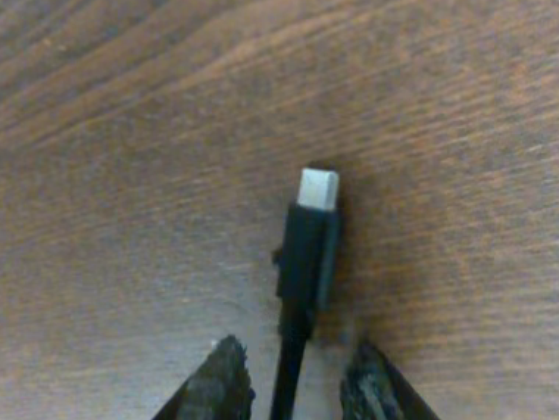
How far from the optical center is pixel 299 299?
0.299 feet

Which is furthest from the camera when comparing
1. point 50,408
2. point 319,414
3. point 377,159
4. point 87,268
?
point 50,408

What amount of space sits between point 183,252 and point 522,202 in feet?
0.245

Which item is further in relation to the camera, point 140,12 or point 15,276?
point 15,276

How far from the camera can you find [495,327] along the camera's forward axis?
0.290ft

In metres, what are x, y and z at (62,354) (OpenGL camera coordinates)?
(-0.063, -0.042, -0.144)

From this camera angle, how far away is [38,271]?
0.139 metres

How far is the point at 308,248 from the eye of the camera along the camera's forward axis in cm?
8.9

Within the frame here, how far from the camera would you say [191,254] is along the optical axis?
0.114 meters

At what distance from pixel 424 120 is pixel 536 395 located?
56 millimetres

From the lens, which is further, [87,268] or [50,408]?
[50,408]

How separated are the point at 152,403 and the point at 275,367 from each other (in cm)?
4.2

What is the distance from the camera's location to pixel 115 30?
10.8cm

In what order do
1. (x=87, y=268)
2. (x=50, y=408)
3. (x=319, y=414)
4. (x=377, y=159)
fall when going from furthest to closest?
(x=50, y=408), (x=87, y=268), (x=319, y=414), (x=377, y=159)

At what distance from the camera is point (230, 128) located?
10.2 cm

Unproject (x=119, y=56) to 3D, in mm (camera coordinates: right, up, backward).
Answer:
(-36, 35, -109)

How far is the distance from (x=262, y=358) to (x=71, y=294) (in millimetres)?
59

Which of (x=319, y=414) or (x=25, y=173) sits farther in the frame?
(x=25, y=173)

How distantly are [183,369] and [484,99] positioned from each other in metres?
0.095

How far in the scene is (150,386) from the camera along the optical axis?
0.430ft

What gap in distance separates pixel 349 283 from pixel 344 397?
2.7 cm

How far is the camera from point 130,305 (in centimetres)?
12.7

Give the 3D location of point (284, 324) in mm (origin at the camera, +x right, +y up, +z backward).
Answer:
(1, -22, -94)
